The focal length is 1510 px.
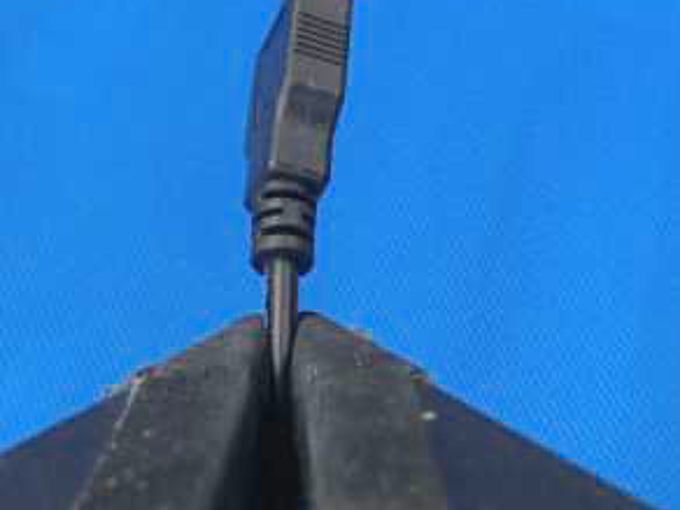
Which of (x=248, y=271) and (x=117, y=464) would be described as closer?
(x=117, y=464)

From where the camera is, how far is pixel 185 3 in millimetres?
308

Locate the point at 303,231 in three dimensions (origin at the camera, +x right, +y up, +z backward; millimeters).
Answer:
(-3, 2, -143)

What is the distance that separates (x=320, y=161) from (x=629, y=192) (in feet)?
0.534

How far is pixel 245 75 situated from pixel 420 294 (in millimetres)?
58

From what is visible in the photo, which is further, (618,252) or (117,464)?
(618,252)

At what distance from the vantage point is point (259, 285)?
0.907 feet

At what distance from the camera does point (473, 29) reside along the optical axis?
31.3cm

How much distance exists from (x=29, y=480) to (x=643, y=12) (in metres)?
0.241

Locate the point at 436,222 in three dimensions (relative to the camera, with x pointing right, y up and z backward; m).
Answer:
(0.018, 0.006, -0.288)

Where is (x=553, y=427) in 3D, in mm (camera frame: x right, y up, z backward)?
(38, -31, -269)

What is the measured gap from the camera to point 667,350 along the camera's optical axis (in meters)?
0.279

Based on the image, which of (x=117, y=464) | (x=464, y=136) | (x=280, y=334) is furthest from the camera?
(x=464, y=136)

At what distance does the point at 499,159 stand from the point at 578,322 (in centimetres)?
3.8

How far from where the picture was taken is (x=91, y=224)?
0.280 m

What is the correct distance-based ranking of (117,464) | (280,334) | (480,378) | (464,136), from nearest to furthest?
(117,464), (280,334), (480,378), (464,136)

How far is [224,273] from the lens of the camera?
0.910 ft

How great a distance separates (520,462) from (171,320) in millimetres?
168

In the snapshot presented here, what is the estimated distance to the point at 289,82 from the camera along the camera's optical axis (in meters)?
0.147

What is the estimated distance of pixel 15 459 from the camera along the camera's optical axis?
10.9 cm

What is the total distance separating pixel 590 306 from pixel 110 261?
89 mm

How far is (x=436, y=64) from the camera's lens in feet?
1.009
